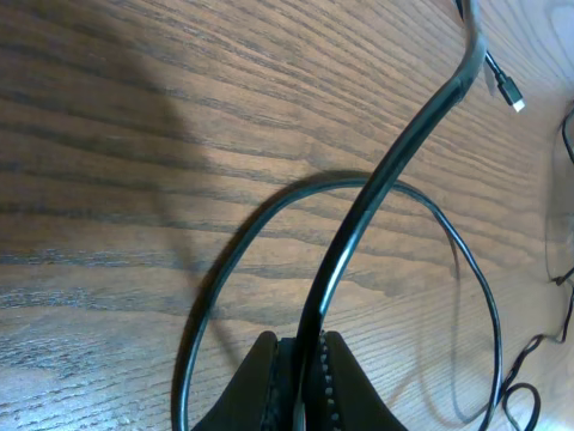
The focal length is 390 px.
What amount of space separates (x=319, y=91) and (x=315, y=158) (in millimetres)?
29

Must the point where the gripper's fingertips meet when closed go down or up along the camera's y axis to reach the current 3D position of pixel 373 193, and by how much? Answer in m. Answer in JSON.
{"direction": "up", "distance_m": 0.039}

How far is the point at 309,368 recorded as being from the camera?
8.8 cm

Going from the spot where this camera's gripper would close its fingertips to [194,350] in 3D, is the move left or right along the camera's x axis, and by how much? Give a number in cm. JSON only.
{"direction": "left", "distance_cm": 3.5}

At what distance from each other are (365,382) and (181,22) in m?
0.116

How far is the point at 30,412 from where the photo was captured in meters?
0.106

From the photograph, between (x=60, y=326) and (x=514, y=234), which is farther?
(x=514, y=234)

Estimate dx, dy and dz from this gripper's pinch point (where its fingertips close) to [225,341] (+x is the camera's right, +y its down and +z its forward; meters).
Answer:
(-0.025, 0.014, 0.051)

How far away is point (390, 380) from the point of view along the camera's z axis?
0.231 m

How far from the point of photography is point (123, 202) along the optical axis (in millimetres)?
117

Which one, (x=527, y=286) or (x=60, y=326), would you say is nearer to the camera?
(x=60, y=326)

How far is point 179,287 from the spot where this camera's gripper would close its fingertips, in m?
0.054

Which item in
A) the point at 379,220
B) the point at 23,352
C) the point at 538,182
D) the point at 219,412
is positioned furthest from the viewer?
the point at 538,182

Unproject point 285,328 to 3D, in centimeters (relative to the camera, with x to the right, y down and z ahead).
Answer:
(-0.1, 4.9, 16.7)

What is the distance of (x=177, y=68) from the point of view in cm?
12.4

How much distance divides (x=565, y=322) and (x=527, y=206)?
0.938ft

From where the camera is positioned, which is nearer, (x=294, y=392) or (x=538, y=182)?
(x=294, y=392)

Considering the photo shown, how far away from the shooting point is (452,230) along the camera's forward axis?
0.855 ft

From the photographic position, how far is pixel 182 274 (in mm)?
132

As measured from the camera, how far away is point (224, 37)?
0.134 metres

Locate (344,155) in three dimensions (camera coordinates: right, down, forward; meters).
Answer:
(0.027, -0.028, 0.182)

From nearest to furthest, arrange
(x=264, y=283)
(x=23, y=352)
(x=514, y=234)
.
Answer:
(x=23, y=352)
(x=264, y=283)
(x=514, y=234)

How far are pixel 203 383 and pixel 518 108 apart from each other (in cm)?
32.0

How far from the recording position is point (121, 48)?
0.368ft

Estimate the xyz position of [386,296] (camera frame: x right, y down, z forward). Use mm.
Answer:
(57, 46, 218)

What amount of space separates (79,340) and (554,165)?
48.9 cm
